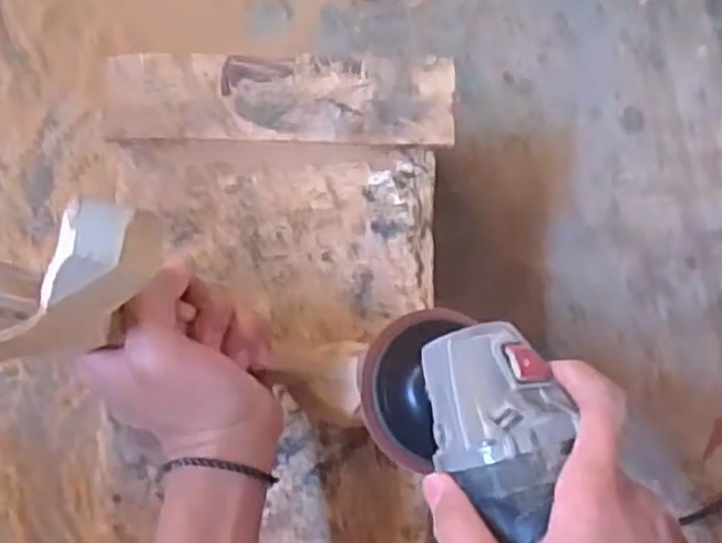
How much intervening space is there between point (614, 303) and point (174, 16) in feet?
1.522

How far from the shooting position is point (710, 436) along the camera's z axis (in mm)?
641

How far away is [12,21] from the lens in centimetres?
72.8

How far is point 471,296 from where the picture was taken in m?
0.666

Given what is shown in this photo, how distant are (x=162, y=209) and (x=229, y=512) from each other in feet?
0.753

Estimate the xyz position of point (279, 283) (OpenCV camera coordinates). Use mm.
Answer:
(-53, 8, 515)

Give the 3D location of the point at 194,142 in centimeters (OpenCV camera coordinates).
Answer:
(-11.1, -8.6, 52.5)

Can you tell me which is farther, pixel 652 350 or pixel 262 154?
pixel 652 350

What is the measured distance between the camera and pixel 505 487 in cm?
35.4

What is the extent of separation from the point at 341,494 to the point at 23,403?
0.338 meters

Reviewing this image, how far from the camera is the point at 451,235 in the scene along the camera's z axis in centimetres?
67.7

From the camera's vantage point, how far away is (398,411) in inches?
17.48

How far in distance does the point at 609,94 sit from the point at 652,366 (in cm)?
23.5

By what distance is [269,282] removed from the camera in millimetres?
515

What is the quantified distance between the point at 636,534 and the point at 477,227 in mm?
377

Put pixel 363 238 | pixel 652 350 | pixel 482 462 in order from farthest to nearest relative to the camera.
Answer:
pixel 652 350 → pixel 363 238 → pixel 482 462

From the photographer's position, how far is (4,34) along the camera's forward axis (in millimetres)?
727

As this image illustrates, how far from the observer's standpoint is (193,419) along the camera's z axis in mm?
364

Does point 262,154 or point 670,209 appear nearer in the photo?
point 262,154

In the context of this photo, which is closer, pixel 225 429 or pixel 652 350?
pixel 225 429

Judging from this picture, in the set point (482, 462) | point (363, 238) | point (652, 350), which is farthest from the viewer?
point (652, 350)

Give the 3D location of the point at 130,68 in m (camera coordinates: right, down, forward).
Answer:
(-0.153, -0.134, 0.524)

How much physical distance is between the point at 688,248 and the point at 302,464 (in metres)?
0.382
